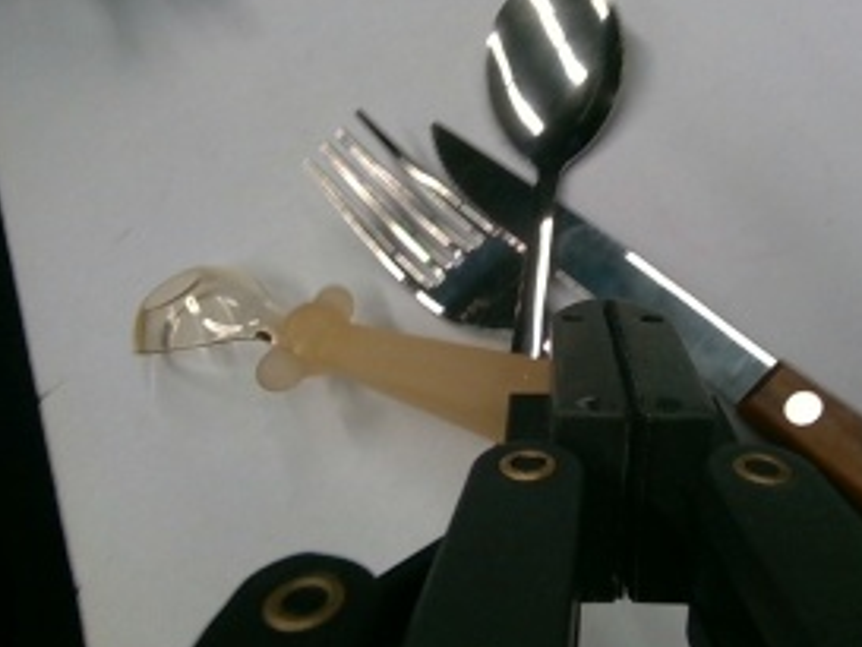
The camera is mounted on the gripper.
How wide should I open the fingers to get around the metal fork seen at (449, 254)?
2.5cm
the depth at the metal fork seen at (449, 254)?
16.1cm
